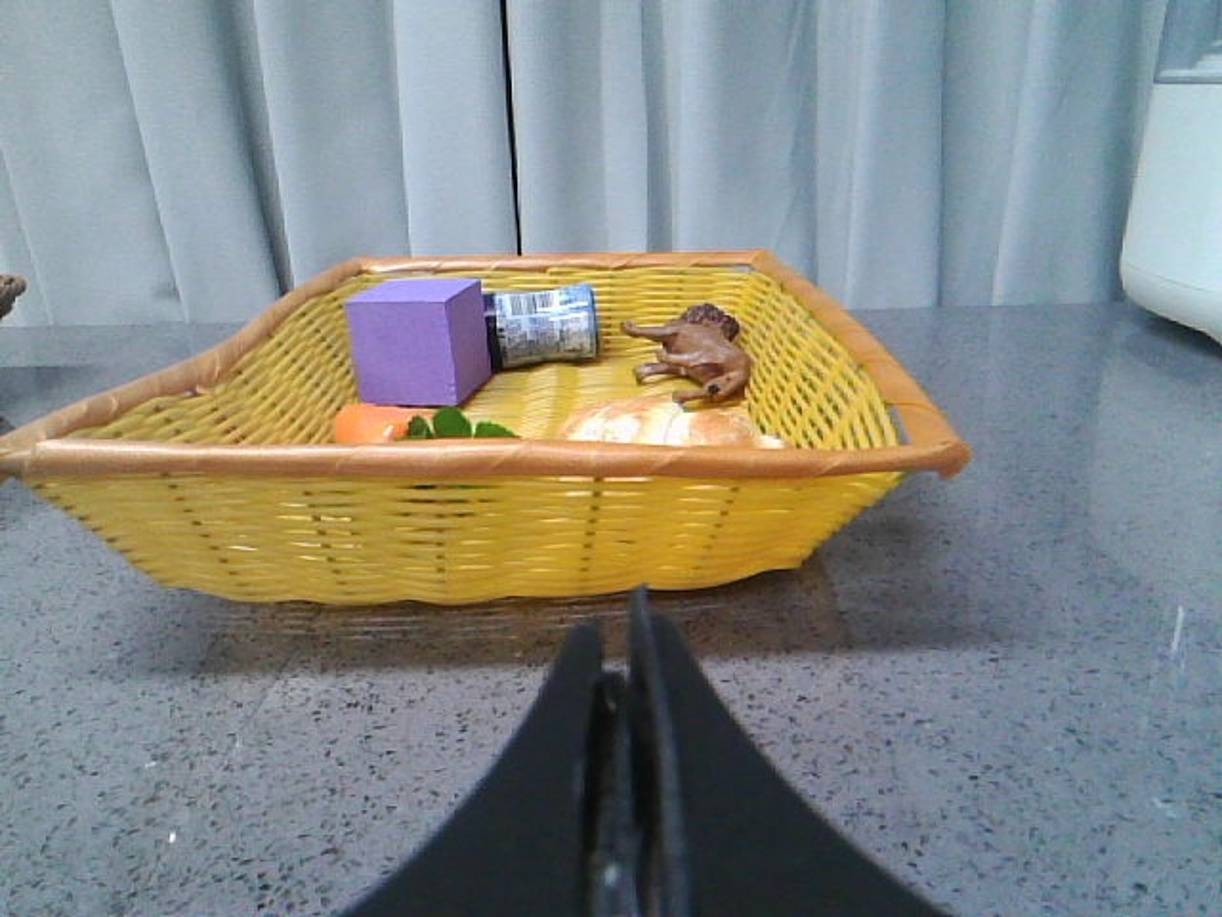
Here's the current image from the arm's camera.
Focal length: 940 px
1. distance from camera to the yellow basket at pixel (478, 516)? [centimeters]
27.9
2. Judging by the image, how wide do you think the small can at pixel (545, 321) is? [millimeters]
44
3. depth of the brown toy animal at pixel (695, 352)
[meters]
0.529
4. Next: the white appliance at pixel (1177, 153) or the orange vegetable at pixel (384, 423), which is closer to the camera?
orange vegetable
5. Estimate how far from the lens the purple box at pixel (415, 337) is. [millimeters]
511
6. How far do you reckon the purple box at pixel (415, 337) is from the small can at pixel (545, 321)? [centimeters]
9.4
